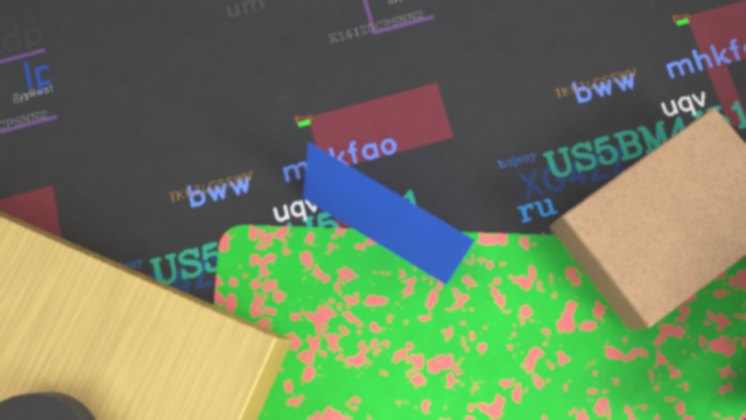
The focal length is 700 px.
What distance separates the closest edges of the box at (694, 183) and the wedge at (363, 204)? About 1.7 inches.
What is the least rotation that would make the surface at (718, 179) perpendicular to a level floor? About 90 degrees.
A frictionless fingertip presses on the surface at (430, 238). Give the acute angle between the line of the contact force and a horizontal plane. About 18 degrees.
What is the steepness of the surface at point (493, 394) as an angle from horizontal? About 0 degrees.
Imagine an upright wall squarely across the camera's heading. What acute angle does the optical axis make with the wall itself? About 12 degrees.
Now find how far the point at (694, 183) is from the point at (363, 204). About 5.8 inches.
